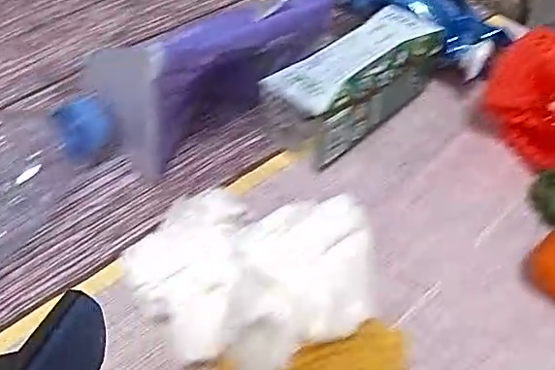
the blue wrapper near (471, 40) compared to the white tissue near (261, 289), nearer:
white tissue
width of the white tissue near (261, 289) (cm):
9.9
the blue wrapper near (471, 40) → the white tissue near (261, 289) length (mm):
230
